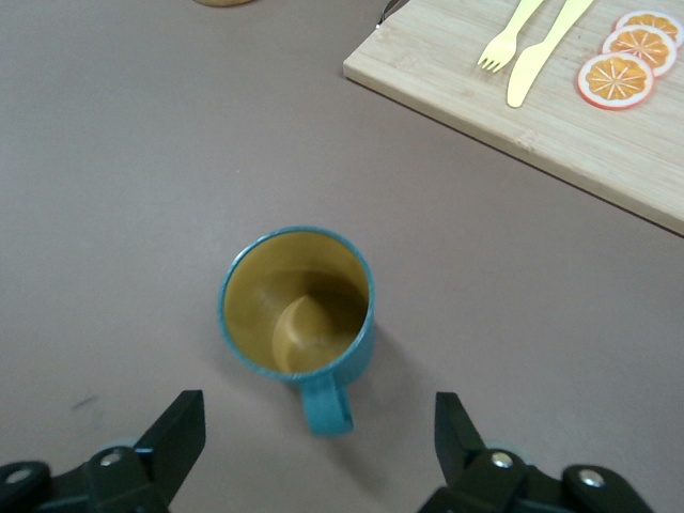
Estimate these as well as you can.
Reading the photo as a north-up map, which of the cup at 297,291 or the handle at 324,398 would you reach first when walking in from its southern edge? the handle
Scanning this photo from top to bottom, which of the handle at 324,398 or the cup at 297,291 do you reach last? the handle
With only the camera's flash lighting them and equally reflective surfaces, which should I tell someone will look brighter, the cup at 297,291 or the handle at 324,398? the handle
